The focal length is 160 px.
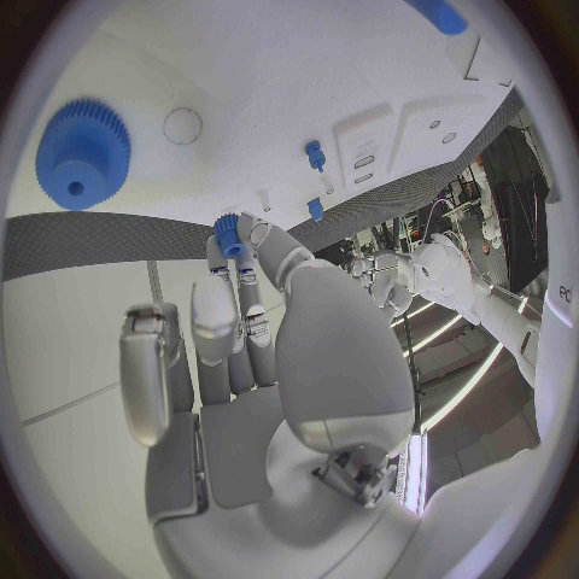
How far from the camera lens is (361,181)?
192mm

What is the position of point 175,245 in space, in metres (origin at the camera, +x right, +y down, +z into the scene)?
(-0.163, -0.054, 0.213)

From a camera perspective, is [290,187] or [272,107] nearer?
[272,107]

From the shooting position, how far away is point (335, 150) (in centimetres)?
13.4

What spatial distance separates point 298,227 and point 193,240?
0.688 feet

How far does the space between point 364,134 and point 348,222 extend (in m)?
0.332

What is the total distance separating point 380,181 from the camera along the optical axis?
216mm

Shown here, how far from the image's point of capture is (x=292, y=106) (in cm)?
8.3

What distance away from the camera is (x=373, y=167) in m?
0.162

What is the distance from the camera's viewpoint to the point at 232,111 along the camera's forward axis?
0.074 metres

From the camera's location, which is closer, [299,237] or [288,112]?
[288,112]

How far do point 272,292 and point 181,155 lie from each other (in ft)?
4.123

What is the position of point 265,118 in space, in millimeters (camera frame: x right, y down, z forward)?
(-12, -93, 87)

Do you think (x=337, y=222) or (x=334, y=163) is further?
(x=337, y=222)

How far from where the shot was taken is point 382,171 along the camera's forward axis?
185 millimetres

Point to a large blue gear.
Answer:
(81,150)

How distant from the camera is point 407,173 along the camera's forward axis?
0.650 ft

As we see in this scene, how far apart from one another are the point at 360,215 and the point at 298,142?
0.332m
